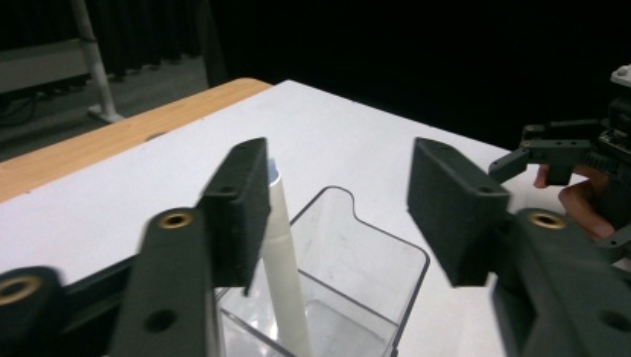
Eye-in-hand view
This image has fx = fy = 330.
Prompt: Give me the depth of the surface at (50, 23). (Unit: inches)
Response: About 60.2 in

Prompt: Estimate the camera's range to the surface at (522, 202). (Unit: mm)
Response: About 355 mm

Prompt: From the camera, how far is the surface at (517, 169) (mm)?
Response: About 291 mm

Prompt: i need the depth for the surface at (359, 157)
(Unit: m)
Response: About 0.402 m

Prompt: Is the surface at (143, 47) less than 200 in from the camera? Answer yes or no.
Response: Yes

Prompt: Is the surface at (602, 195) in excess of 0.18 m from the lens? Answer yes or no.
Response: Yes

